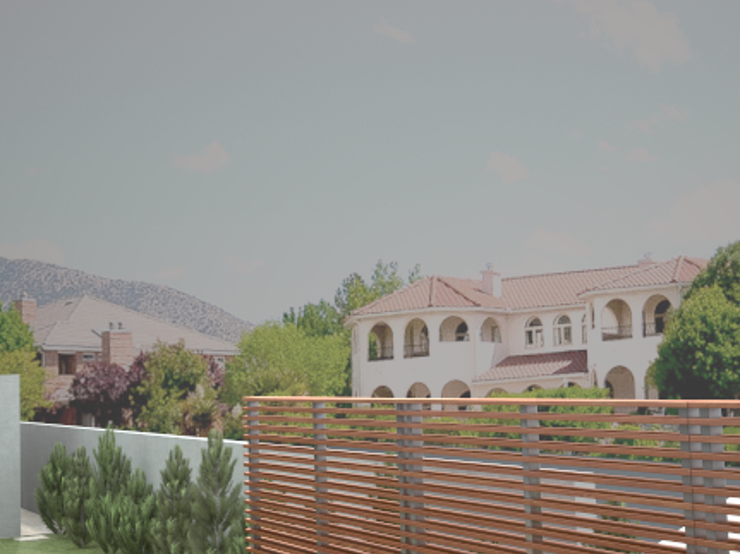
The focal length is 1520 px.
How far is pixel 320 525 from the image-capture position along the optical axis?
41.2 ft

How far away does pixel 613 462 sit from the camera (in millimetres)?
8438

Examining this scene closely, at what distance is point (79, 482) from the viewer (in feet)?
80.1

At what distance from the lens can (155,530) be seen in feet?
64.7

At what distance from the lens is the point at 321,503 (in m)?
12.6

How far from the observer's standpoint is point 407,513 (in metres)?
11.1

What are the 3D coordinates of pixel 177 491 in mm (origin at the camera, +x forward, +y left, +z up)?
(19761, 2425, -2717)

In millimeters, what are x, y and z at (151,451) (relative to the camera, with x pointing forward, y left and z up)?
(22948, 3198, -2571)

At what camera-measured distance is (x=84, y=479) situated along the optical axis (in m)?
24.5

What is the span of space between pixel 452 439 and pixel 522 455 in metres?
0.92

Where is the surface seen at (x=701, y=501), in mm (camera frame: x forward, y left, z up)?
(7714, -1693, -1146)

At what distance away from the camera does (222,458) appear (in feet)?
64.7

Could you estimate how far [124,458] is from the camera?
2319 cm
